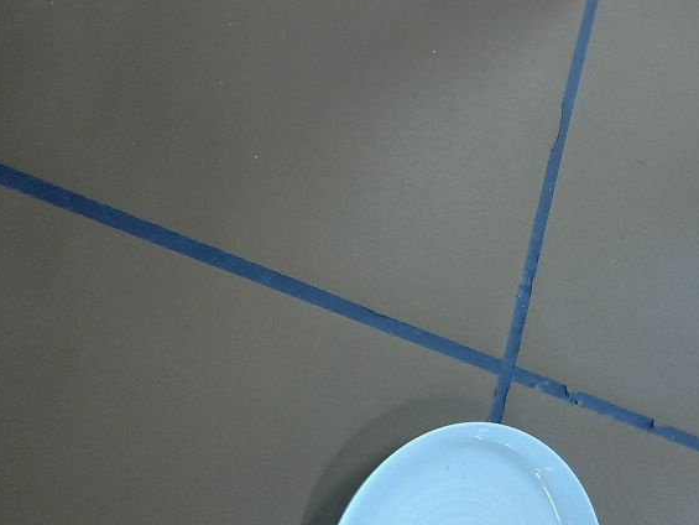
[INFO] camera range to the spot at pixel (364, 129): 36cm
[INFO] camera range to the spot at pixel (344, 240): 34cm
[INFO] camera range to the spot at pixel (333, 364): 33cm
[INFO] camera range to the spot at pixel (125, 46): 31cm
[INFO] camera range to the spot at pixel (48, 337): 28cm
